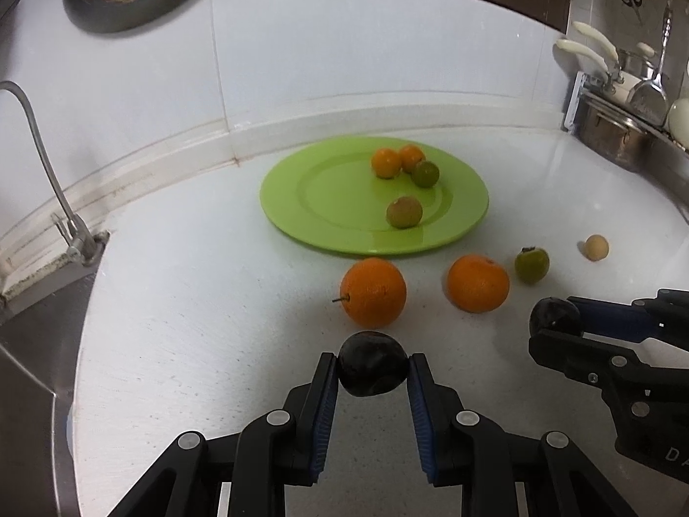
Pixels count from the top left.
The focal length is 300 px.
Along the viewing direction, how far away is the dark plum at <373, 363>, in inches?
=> Maybe 4.3 in.
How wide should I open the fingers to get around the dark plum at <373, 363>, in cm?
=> It's about 2.8 cm across.
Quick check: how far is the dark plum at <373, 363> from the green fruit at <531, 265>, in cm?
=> Approximately 15.7 cm.
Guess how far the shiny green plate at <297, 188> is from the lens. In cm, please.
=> I'd say 27.5 cm.
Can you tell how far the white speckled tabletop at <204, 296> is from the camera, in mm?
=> About 200 mm.
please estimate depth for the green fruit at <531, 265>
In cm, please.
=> The camera is 20.2 cm from the green fruit at <531, 265>.
